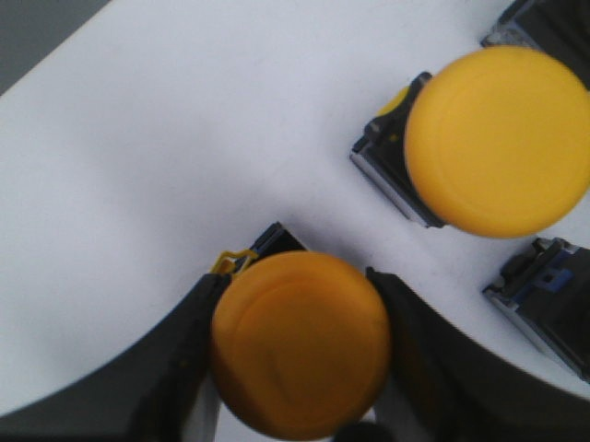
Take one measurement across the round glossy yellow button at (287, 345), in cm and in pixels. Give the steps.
Real span ≈ 3.7 cm
Edges: (212, 345), (390, 345)
Span in pixels = 390 - 212 = 178 px
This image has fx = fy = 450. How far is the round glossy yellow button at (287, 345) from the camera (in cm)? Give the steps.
Distance from the camera = focal length · real span / span in pixels = 450 · 3.7 / 178 = 9.4 cm
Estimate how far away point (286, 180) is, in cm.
16.4
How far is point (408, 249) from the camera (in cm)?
16.5
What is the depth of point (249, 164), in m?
0.163
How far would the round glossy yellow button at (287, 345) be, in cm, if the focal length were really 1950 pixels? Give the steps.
Distance from the camera = focal length · real span / span in pixels = 1950 · 3.7 / 178 = 40.5 cm
